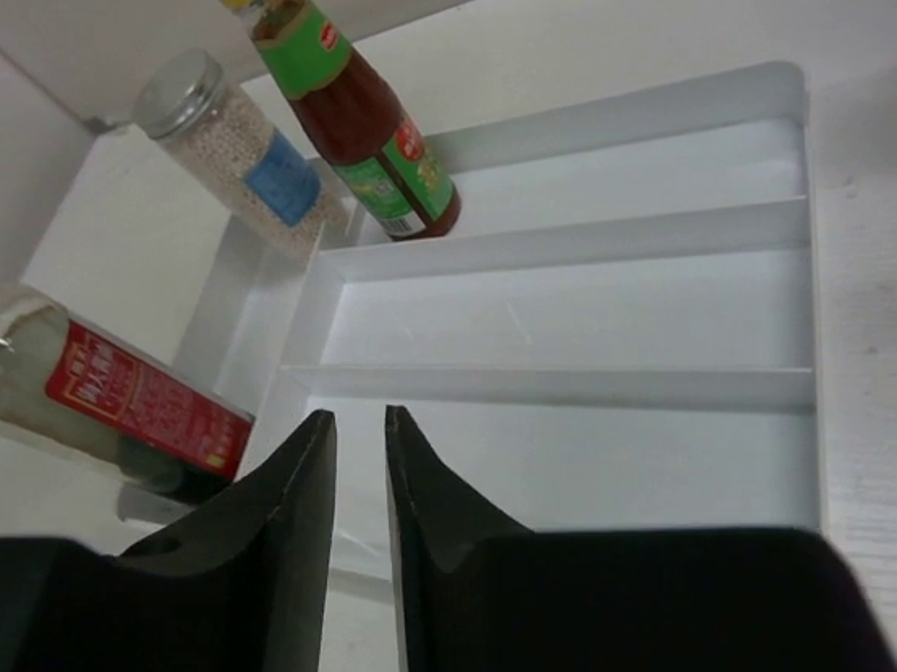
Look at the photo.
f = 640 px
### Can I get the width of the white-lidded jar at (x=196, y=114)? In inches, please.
approx. 2.2 in

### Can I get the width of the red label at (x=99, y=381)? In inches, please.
approx. 1.3 in

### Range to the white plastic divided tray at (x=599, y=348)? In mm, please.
approx. 313 mm

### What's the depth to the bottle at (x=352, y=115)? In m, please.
approx. 0.322 m

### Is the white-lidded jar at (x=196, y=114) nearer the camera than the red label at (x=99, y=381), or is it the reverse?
the red label

